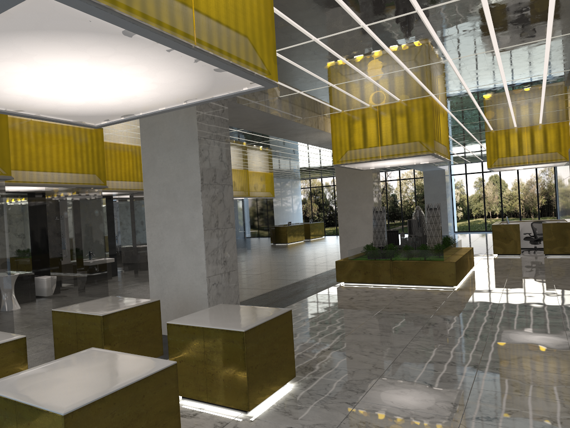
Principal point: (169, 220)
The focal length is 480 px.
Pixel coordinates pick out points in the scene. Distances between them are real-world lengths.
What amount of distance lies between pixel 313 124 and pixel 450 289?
6.61 metres

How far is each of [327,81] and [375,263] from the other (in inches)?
271

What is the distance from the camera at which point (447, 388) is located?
6796 millimetres

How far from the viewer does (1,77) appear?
4702mm

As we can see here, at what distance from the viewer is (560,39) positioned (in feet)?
32.5

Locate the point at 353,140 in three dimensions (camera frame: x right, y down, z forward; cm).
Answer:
(612, -268, 1582)

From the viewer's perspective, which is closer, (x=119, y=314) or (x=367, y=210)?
(x=119, y=314)

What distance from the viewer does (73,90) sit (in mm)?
5294

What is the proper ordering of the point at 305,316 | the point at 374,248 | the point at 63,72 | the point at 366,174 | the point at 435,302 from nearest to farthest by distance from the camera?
the point at 63,72 < the point at 305,316 < the point at 435,302 < the point at 374,248 < the point at 366,174

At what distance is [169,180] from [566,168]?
82.9 feet

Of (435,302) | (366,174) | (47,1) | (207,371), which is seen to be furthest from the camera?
(366,174)

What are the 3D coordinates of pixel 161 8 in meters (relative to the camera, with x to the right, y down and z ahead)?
(-0.06, -1.72, 3.84)

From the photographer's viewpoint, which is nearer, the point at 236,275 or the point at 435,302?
the point at 236,275

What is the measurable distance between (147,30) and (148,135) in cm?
729

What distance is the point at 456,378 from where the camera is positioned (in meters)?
7.16

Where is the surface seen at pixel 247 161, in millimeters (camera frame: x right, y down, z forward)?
(4882, -3681, 29498)

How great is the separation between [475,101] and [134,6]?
53.0 feet

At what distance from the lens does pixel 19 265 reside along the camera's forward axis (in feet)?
53.6

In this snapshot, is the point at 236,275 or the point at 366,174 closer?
the point at 236,275

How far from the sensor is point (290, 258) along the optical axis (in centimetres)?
2686

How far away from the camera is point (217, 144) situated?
10.8 m

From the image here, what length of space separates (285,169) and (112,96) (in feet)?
106

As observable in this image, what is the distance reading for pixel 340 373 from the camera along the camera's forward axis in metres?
7.70
